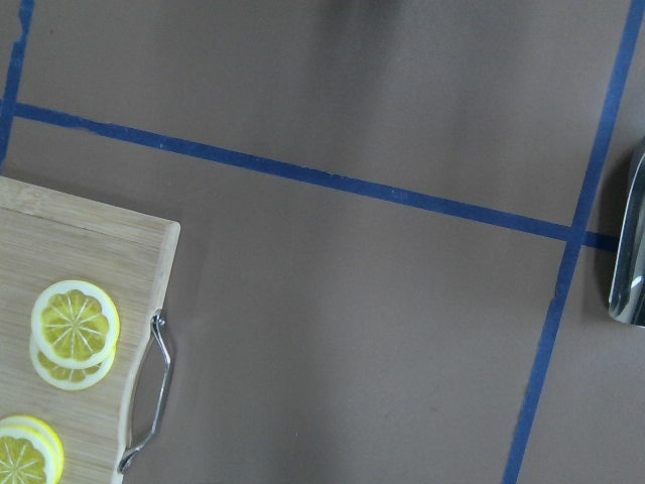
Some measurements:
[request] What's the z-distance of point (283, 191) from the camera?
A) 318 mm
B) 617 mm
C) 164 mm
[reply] A
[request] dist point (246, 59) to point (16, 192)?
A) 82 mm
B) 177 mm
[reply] B
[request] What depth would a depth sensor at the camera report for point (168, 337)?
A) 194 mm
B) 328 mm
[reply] B
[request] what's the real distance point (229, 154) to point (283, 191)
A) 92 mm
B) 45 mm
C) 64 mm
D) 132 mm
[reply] B
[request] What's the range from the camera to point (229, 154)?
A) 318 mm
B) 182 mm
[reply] A
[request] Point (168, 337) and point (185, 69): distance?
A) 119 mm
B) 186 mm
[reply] B
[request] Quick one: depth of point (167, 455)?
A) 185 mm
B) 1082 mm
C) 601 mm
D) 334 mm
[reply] D
